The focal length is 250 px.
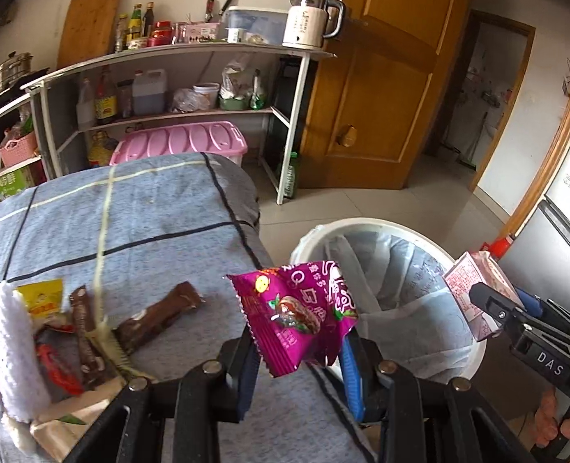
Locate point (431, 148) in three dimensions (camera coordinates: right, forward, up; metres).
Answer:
(1.669, 2.469, 1.002)

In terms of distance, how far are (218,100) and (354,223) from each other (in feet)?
3.483

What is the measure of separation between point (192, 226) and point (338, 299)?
0.695 feet

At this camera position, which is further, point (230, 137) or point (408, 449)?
point (230, 137)

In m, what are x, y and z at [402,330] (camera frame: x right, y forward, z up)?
(0.184, 0.343, -0.152)

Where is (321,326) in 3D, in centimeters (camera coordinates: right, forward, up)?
(1.5, 10.0, -3.9)

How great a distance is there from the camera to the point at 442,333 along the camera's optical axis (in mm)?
274

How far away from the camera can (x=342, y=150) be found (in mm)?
1262

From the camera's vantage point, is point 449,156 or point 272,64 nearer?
point 272,64

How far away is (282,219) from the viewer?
1141 mm

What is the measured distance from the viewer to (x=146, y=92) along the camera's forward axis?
877 mm

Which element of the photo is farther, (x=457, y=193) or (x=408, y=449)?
(x=457, y=193)

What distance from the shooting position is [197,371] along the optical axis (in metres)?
0.070

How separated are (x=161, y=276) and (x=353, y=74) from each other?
117.0cm

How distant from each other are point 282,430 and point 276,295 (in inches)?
4.37

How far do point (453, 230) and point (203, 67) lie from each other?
1731 millimetres

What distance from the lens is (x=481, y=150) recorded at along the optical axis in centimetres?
260.6

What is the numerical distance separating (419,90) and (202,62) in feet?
3.751

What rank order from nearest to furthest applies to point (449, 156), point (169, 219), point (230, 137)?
1. point (169, 219)
2. point (230, 137)
3. point (449, 156)

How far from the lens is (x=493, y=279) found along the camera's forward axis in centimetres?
16.0

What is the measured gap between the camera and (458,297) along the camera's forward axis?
172 mm

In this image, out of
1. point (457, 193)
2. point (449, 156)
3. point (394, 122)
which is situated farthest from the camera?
point (449, 156)

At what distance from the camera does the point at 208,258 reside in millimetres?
236
